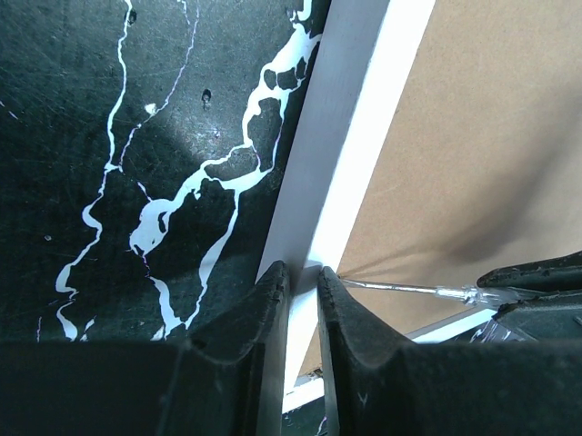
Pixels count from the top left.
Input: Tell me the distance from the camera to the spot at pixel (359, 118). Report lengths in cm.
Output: 12.1 centimetres
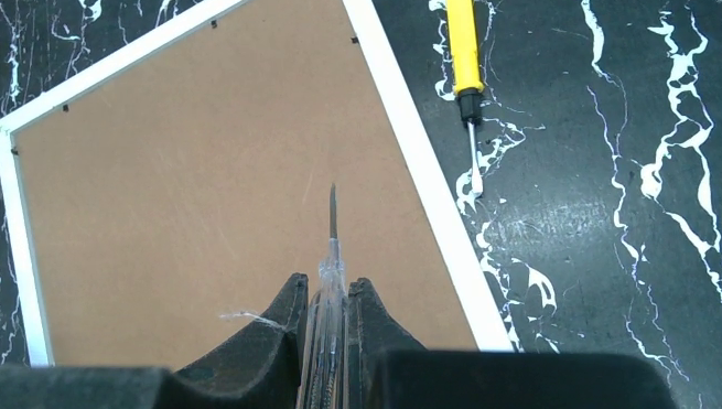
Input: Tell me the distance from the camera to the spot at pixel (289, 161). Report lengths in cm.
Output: 33.0 centimetres
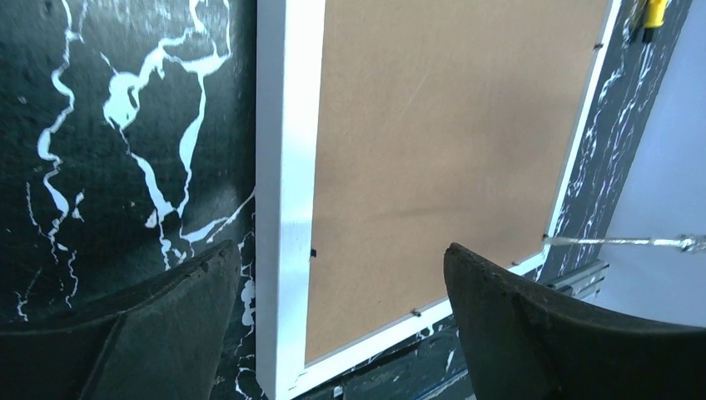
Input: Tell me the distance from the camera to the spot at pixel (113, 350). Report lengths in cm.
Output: 6.7 centimetres
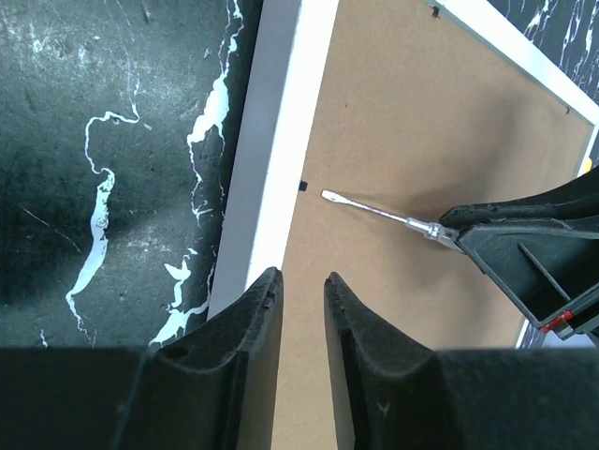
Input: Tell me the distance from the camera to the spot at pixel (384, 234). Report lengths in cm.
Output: 23.8 centimetres
